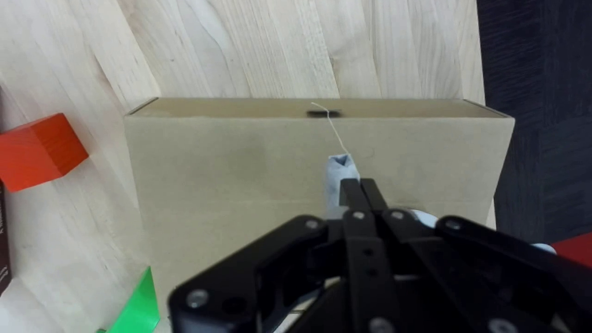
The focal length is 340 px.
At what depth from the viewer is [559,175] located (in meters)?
1.479

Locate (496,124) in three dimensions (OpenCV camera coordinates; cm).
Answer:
(16.6, -3.6, 28.5)

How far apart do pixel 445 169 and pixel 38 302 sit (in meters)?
0.494

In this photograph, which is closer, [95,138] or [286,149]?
[286,149]

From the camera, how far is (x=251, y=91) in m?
0.342

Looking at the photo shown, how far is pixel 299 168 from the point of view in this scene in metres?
0.285

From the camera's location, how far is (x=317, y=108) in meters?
0.308

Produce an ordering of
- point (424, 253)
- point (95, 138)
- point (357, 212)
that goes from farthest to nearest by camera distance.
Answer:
point (95, 138)
point (357, 212)
point (424, 253)

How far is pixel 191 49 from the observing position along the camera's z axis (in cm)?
32.2

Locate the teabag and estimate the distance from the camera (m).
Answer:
(338, 171), 0.178 m

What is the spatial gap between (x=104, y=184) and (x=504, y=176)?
1541mm

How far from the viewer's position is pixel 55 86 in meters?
0.324

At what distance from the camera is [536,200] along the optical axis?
1.520 meters

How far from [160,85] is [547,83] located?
4.872 ft

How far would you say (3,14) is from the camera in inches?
11.73

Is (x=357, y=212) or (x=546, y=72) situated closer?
(x=357, y=212)

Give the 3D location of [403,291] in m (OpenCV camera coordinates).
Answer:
(0.028, 0.033, 0.091)

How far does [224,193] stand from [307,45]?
0.164m
